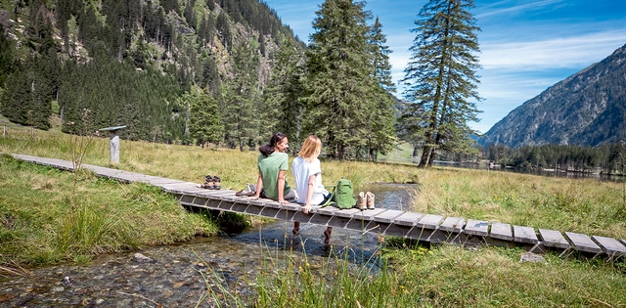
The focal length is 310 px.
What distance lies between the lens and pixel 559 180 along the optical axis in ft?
47.6

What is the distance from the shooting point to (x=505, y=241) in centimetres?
455

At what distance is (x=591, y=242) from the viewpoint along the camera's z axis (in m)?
4.22

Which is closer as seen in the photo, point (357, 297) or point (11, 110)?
point (357, 297)

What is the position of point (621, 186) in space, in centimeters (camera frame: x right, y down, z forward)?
(1367, 143, 1359)

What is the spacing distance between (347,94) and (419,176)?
26.0 ft

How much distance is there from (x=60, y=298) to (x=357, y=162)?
63.0ft

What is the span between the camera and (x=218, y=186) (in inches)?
289

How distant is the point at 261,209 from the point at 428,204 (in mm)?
4396

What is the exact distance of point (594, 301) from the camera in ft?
9.06

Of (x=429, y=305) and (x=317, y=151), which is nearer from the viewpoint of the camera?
(x=429, y=305)

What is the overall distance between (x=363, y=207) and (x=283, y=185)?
157 cm

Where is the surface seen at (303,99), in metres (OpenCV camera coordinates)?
(-0.69, -4.05, 22.70)

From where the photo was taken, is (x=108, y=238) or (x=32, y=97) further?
(x=32, y=97)

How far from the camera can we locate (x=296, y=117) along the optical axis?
3097 centimetres

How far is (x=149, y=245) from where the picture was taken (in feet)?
17.7

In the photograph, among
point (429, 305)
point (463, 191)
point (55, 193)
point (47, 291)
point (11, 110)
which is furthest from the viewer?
point (11, 110)

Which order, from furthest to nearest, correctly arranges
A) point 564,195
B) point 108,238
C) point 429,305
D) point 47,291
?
1. point 564,195
2. point 108,238
3. point 47,291
4. point 429,305

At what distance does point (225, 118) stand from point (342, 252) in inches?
2096

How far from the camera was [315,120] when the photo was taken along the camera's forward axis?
23469 millimetres

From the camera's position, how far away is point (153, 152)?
17.0 meters

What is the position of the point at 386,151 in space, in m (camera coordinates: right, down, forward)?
(8.34, -0.33, 34.66)

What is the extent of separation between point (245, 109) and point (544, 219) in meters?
41.4
